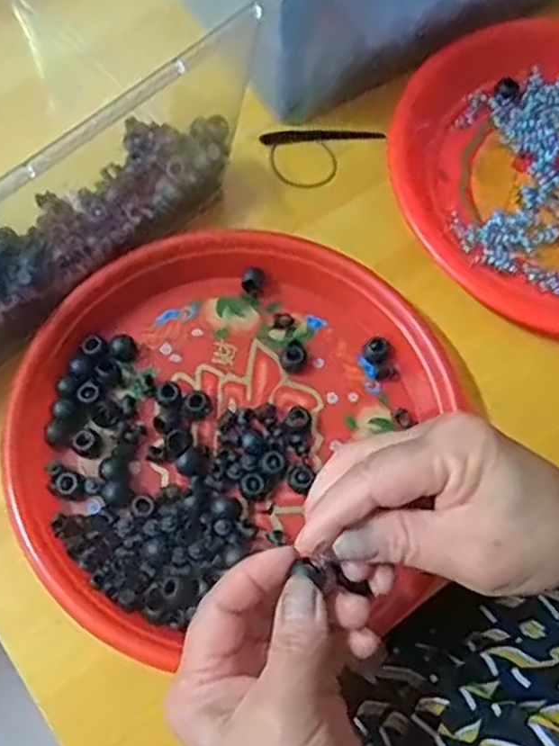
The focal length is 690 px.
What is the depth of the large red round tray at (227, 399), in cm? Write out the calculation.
Opposite edges: (40, 581), (383, 279)
Physical size ≈ 25.0 cm
Size in the image = √((383 − 40)² + (581 − 279)²) = 457 px
Distance from the camera = focal length × physical size / size in the image = 690 × 25.0 / 457 = 37.7 cm
